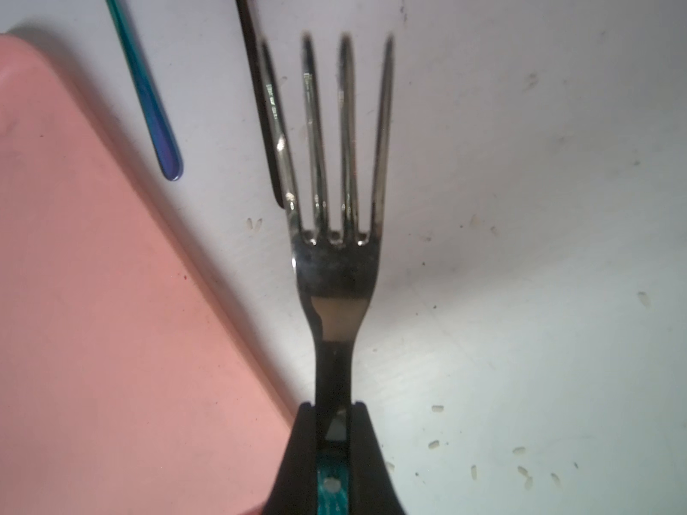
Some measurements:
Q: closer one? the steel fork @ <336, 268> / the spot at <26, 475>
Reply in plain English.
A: Of the steel fork @ <336, 268> and the spot at <26, 475>, the shallower in depth is the steel fork @ <336, 268>.
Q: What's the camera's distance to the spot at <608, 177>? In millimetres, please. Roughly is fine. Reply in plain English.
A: The depth of the spot at <608, 177> is 121 mm.
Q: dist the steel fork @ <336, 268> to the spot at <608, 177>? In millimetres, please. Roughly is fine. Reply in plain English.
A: Measured point to point, the steel fork @ <336, 268> and the spot at <608, 177> are 120 mm apart.
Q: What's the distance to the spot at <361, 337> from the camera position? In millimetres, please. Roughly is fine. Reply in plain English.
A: Looking through the camera, the spot at <361, 337> is about 143 mm away.
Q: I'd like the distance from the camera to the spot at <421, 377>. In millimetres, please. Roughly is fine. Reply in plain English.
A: The camera is separated from the spot at <421, 377> by 143 mm.
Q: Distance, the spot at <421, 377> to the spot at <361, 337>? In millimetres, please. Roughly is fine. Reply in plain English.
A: The estimated distance from the spot at <361, 337> to the spot at <421, 377> is 34 mm.
